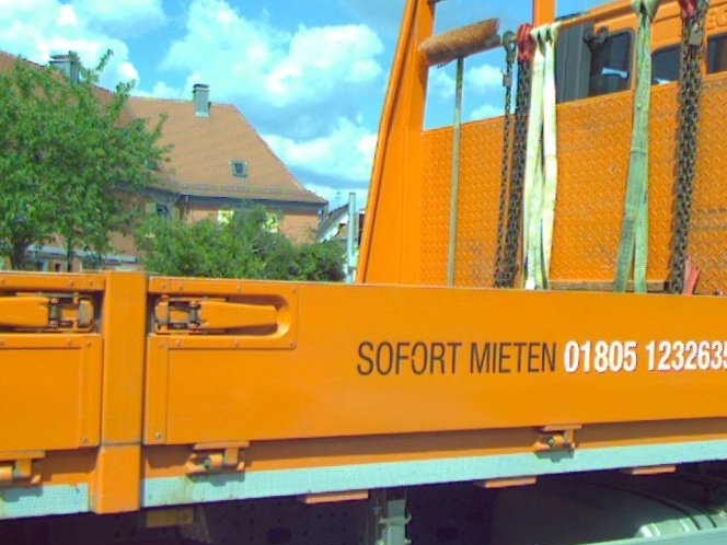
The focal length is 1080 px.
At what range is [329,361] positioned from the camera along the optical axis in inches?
85.4

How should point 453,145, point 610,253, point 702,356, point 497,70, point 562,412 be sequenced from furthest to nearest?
point 453,145 > point 497,70 > point 610,253 > point 702,356 > point 562,412

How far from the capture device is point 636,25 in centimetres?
412

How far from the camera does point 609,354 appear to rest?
2597mm

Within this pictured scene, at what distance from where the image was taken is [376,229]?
207 inches

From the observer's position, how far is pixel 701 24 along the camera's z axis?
4.07 metres

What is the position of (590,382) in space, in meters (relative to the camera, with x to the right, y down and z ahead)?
(0.54, 0.25, 2.57)

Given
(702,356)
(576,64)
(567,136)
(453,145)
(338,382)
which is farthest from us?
(576,64)

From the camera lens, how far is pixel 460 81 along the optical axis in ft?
15.8

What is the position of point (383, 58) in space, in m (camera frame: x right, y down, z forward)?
(0.10, -0.97, 5.13)

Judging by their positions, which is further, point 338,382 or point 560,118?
point 560,118

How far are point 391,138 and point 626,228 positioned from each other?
156 centimetres

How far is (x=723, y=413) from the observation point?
285 cm

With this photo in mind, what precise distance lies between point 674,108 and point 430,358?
2.00 metres

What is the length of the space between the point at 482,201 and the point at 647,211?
3.21 ft

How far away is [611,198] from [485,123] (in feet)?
2.81

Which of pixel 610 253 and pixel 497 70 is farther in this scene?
pixel 497 70

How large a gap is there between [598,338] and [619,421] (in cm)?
23

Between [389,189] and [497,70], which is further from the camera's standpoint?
[389,189]

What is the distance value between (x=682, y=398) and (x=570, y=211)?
174cm

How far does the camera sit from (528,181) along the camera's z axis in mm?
4526

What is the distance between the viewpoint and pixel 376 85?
16.9ft

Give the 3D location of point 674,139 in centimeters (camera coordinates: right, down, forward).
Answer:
(111, -45, 390)
